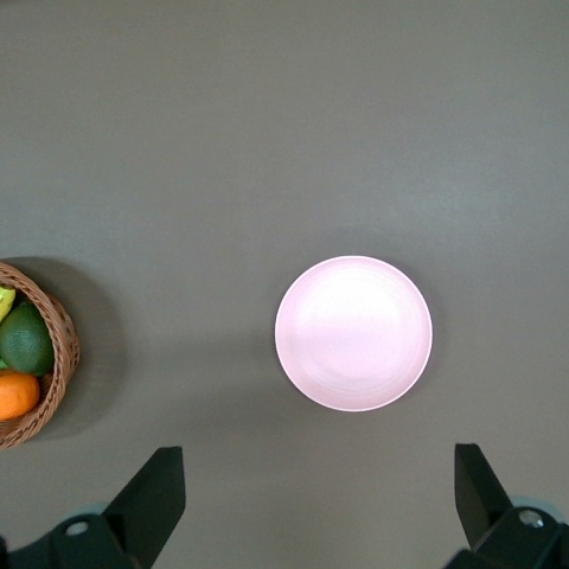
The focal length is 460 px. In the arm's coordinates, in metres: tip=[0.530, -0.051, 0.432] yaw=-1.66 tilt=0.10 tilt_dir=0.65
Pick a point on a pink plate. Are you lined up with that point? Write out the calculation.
Pink plate: at (353, 320)
Spot straight below the gripper: (360, 317)
Error right in the picture: about -0.009 m
Error up in the picture: about -0.004 m
Picture right, in the arm's axes = (cos(yaw), sin(yaw)) = (cos(-1.66), sin(-1.66)) = (-0.089, -0.996)
Picture up, in the arm's axes = (-sin(yaw), cos(yaw)) = (0.996, -0.089)
Move = error right * picture right + error up * picture up = -0.009 * (-0.089, -0.996) + (-0.004) * (0.996, -0.089) = (-0.003, 0.009) m
Target = tip + move = (0.530, -0.051) + (-0.003, 0.009) = (0.527, -0.042) m
Distance to move = sqrt((-0.003)^2 + 0.009^2) = 0.009 m
Lined up (within 0.02 m)? 0.009 < 0.02, so yes
